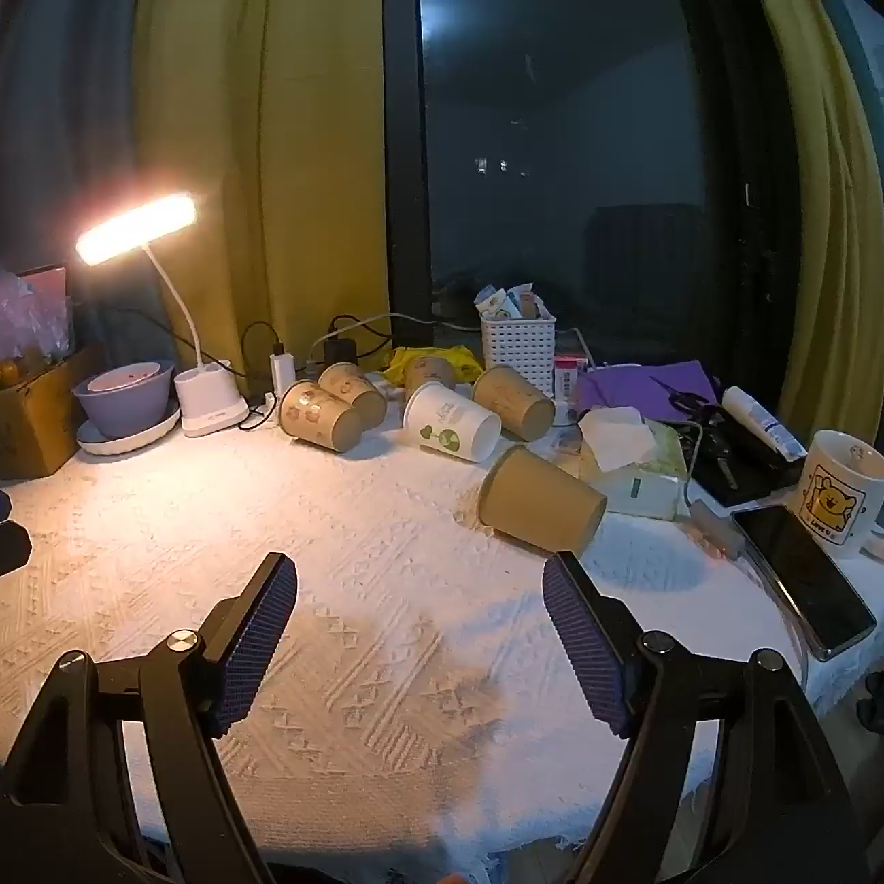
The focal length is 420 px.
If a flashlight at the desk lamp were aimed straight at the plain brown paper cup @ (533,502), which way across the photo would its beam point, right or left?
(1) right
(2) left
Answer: 1
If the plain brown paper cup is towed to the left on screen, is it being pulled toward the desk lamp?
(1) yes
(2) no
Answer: 1
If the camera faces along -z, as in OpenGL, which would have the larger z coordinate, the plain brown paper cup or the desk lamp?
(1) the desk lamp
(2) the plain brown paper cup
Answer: 2
